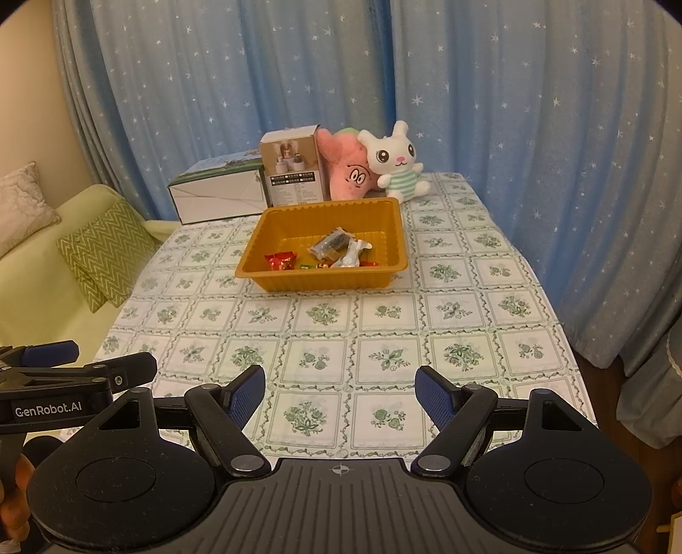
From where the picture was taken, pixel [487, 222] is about 61.3 cm away.
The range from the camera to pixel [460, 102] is 71.7 cm.
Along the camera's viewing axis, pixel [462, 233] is 59.8 cm out.
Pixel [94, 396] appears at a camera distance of 9.7 cm.
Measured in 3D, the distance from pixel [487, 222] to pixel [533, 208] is 39.5 cm.
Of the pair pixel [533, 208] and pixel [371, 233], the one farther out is pixel [533, 208].
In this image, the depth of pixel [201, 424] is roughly 6.9 cm.
